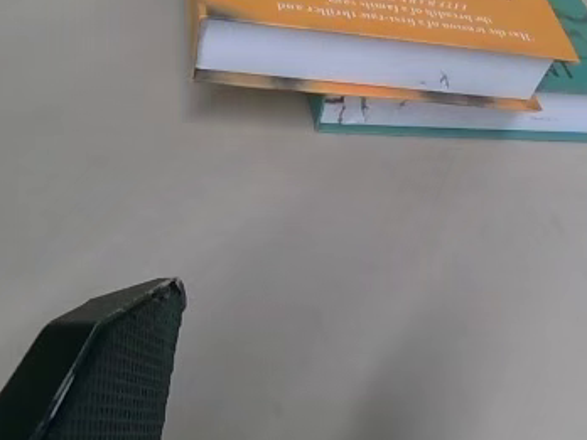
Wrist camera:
The estimated depth of the spot at (484, 98) from the camera is 0.272 m.
The estimated depth of the spot at (486, 31) from the camera is 0.256 m.
The estimated depth of the spot at (176, 297) from the camera is 0.102 m.
The estimated depth of the spot at (274, 51) from the camera is 0.234 m.
The estimated depth of the spot at (569, 117) from the camera is 0.299 m.
The estimated depth of the spot at (496, 169) from the camera is 0.277 m.
